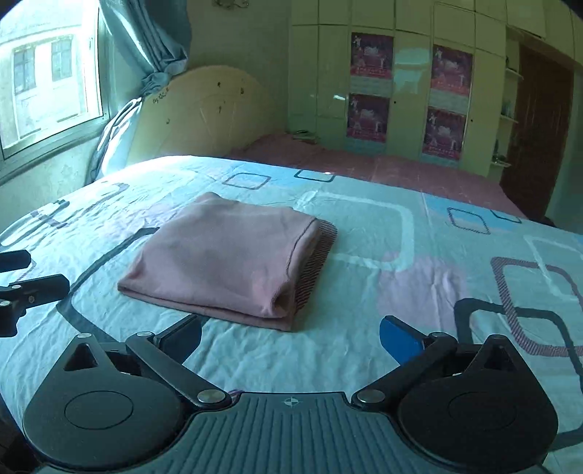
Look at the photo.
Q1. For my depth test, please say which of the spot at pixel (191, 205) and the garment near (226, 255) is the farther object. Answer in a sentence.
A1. Between the garment near (226, 255) and the spot at pixel (191, 205), the one that lies farther from the camera is the spot at pixel (191, 205).

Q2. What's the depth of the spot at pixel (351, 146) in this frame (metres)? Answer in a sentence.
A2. The distance from the camera to the spot at pixel (351, 146) is 2.580 metres.

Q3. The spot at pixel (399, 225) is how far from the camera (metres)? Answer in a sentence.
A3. The estimated depth of the spot at pixel (399, 225) from the camera is 0.473 metres.

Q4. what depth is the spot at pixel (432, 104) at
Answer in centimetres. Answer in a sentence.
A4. Measured from the camera, the spot at pixel (432, 104) is 204.7 centimetres away.

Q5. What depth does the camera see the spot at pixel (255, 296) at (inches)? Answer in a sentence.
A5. The spot at pixel (255, 296) appears at a camera distance of 12.3 inches.

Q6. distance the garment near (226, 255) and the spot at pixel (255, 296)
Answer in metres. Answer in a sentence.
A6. The real-world distance between the garment near (226, 255) and the spot at pixel (255, 296) is approximately 0.098 metres.

